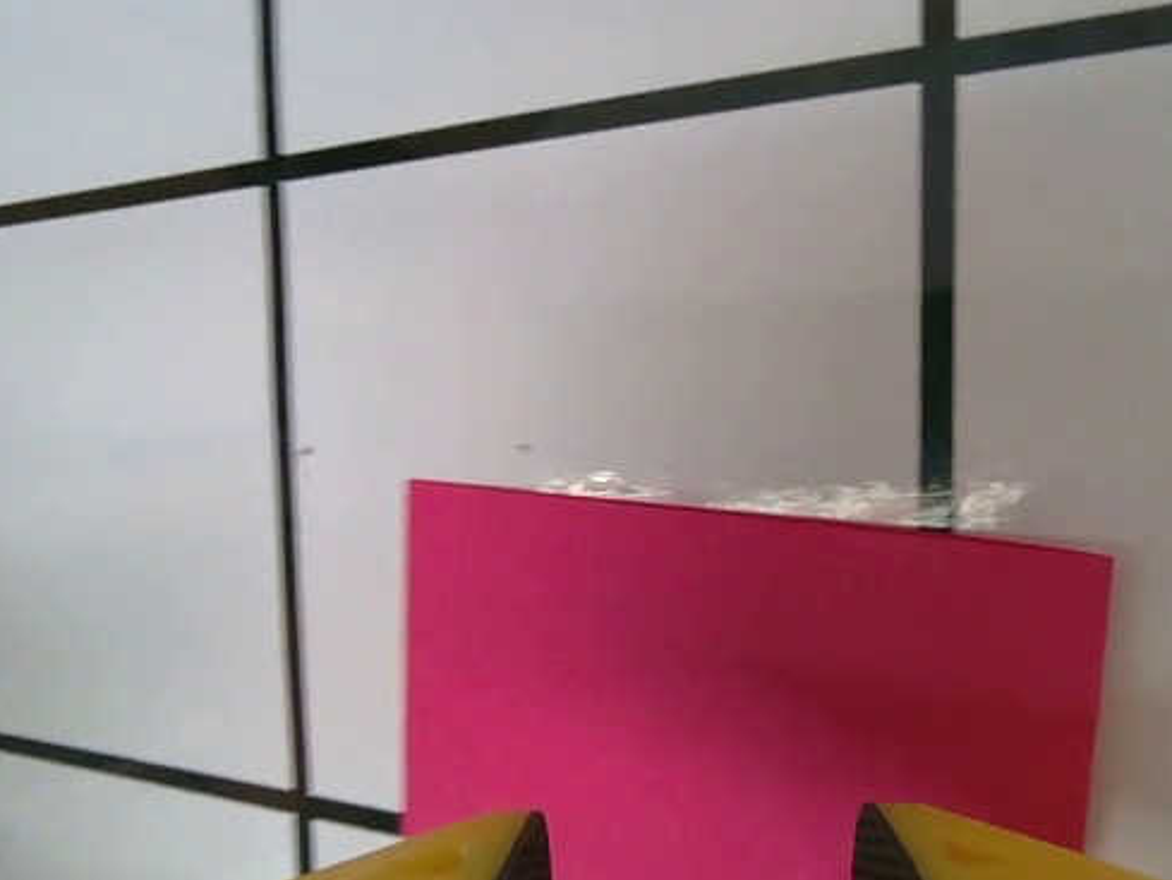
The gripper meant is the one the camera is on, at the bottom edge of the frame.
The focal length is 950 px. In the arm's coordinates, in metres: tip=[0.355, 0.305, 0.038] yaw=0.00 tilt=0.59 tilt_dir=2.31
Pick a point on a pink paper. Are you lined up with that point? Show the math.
Pink paper: at (691, 682)
Where the gripper would land: (791, 774)
Gap right in the image ≈ -0.013 m
Gap up in the image ≈ 0.011 m
Image right, in the arm's axes = (cos(yaw), sin(yaw)) = (cos(0.00), sin(0.00)) = (1.000, 0.000)
Image up, in the arm's axes = (-sin(yaw), cos(yaw)) = (0.000, 1.000)
Move = gap right × image right + gap up × image up = -0.013 × (1.000, 0.000) + 0.011 × (0.000, 1.000) = (-0.013, 0.011) m
Goal = tip + move = (0.355, 0.305) + (-0.013, 0.011) = (0.342, 0.316) m
Distance to move = √((-0.013)² + 0.011²) = 0.017 m
Lined up (within 0.02 m)? 0.017 < 0.02, so yes
